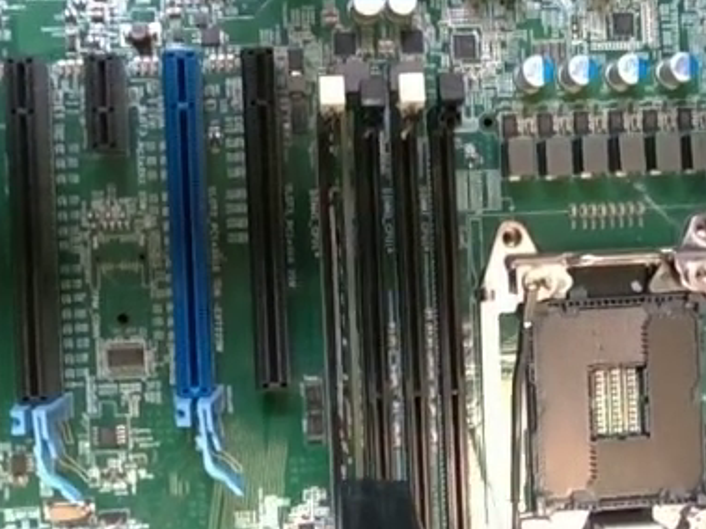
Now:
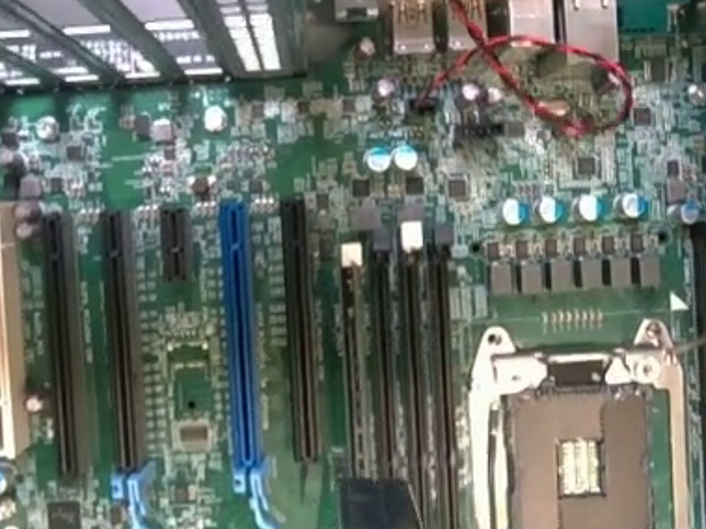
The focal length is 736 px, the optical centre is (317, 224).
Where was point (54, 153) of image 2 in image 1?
out of view
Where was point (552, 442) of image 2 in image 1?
[582, 368]
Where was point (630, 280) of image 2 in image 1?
[680, 162]
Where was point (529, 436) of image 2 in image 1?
[555, 361]
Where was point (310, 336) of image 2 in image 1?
[277, 228]
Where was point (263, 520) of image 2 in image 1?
[214, 465]
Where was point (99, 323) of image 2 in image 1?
[3, 210]
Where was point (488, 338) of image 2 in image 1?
[503, 235]
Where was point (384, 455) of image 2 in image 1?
[372, 384]
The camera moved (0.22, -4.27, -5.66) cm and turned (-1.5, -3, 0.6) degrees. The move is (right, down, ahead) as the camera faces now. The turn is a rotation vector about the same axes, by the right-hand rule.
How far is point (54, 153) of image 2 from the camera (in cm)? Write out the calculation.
In image 1: out of view, so can't triangulate
Estimated depth: about 25.6 cm
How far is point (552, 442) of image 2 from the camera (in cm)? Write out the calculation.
In image 1: (582, 368)
Lens distortion: small
With the camera's turn undone = (582, 368) rotated by (1.5, 3, -0.6) degrees = (626, 348)
Parallax in y = 348 - 442 = -94 px
Pixels from centre = 348 - 224 = 124 px
Depth = (focal length * move down - pixels from centre * move ahead) / parallax = (736 * (-4.27) - 124 * (-5.66)) / (-94) = (-3142.72 - (-701.84)) / (-94) = -2440.88 / (-94) = 26.0 cm
